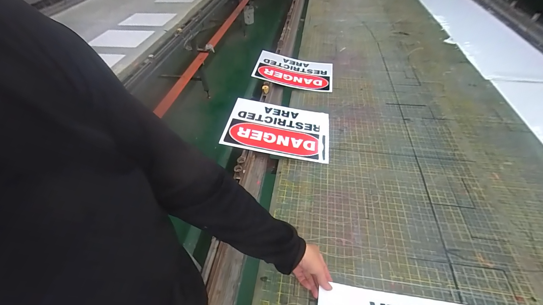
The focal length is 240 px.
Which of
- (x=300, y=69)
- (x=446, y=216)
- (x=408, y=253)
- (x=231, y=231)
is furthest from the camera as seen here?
(x=300, y=69)

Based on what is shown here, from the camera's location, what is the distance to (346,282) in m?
0.518

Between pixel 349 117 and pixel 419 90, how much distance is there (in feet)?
1.257

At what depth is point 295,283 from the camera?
523 millimetres

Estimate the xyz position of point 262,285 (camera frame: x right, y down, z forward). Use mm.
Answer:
(-19, 296, 523)

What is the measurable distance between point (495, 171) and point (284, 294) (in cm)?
72.1

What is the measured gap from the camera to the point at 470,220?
1.993ft

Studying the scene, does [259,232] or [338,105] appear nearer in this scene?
[259,232]

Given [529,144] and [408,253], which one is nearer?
[408,253]

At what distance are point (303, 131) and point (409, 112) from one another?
429mm

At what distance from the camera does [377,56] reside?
124.1 cm

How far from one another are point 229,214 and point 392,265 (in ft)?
1.344

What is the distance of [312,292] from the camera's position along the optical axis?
0.497m

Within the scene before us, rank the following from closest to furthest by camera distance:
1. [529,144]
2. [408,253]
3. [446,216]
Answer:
[408,253] < [446,216] < [529,144]

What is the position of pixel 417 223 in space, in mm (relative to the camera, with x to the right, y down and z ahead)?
(377, 184, 609)

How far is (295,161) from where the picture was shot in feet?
2.486

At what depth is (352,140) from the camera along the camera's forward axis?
0.817m

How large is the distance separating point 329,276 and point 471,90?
102.2 cm

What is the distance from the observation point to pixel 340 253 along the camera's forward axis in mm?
562

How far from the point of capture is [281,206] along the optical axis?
0.651 meters

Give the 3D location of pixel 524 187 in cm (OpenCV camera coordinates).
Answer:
(71.9, 10.1, 67.0)

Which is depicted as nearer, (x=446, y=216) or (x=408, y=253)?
(x=408, y=253)

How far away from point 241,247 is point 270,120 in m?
0.528
